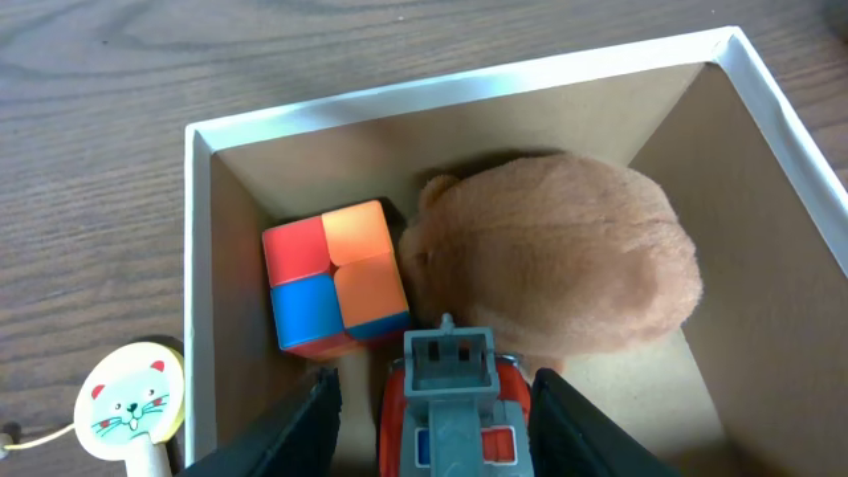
(1) What's the brown furry plush toy at x=549, y=249's width in centimetres? No need to be exact.
Solution: about 7 centimetres
(2) Distance of the brown furry plush toy at x=549, y=249 from the lens in centimetres? No need to be exact.
Solution: about 13 centimetres
(3) Work out how long the brown furry plush toy at x=549, y=249 is. Use centimetres. No need to be exact.
Solution: about 10 centimetres
